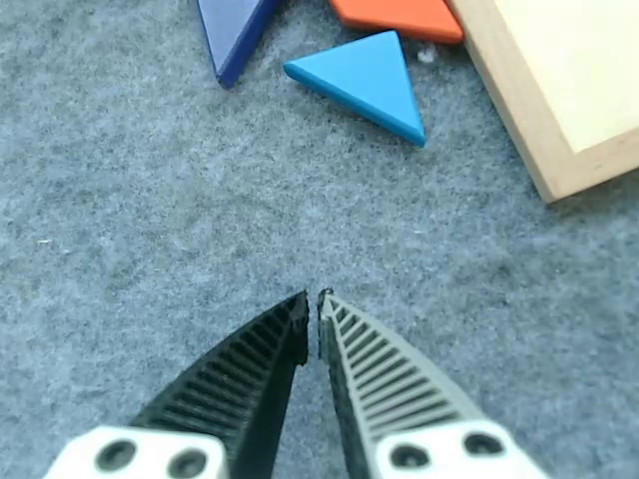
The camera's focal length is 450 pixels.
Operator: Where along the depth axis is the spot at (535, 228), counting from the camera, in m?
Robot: 0.121 m from the camera.
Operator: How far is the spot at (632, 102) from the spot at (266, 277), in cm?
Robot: roughly 10.9 cm
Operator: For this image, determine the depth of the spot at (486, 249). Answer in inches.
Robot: Close to 4.8 in.
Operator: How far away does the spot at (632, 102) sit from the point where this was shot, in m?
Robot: I'd estimate 0.117 m.
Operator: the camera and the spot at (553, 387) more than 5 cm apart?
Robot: Yep.
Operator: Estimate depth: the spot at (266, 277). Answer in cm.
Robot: Depth: 13.1 cm.
